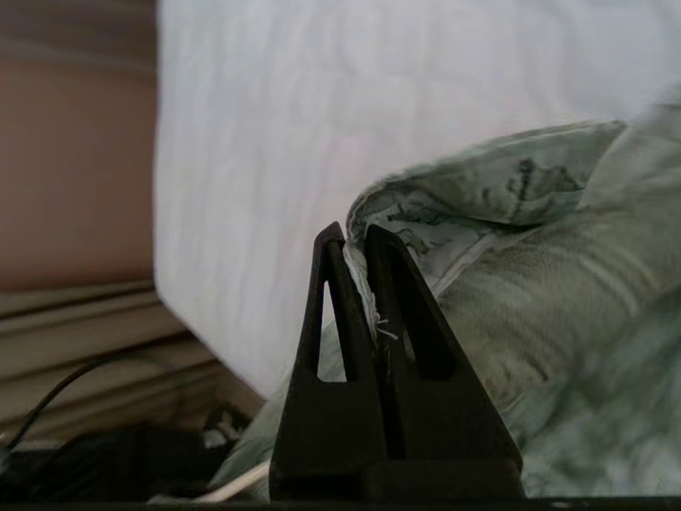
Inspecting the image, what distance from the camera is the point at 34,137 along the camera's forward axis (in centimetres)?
132.6

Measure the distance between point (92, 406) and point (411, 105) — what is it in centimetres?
143.0

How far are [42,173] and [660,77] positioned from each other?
61.15 inches

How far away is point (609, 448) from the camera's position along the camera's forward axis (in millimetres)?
312

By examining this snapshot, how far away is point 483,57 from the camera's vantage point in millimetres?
380

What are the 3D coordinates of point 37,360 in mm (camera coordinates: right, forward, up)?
(-925, 1360, -319)

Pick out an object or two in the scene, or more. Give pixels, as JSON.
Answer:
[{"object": "shirt", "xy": [543, 298]}]

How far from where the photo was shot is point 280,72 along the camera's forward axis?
55.2 cm

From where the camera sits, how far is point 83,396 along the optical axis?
4.592 ft

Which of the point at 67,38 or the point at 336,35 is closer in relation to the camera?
the point at 336,35

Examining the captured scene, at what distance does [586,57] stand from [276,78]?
0.35 m

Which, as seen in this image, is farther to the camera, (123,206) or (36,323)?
(123,206)

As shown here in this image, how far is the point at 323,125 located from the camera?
0.51 m

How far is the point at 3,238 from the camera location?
1350 millimetres

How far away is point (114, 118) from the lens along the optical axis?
4.801 feet

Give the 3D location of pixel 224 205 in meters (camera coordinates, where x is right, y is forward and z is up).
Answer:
(-0.168, 0.654, 0.073)

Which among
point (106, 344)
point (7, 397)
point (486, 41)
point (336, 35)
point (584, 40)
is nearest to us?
point (584, 40)

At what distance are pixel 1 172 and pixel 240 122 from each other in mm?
1092
